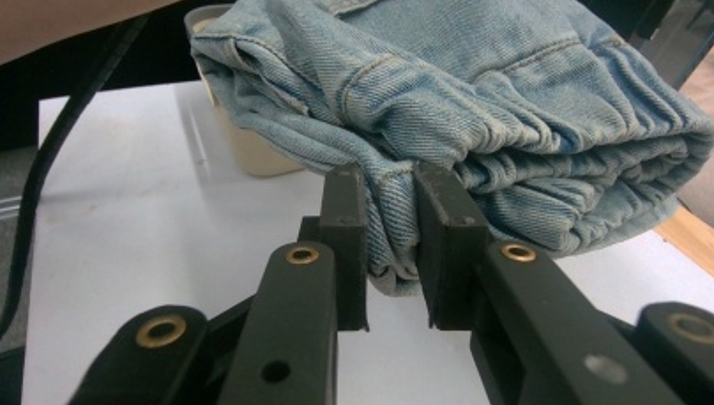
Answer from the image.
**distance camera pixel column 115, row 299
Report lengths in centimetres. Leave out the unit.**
26.3

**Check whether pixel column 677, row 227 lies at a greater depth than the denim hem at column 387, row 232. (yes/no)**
Yes

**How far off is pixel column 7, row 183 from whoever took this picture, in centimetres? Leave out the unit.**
116.8

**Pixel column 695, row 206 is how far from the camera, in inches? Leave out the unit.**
59.6

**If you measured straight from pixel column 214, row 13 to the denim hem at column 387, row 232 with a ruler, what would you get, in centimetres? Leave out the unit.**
40.2

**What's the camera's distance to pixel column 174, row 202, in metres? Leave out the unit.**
0.331

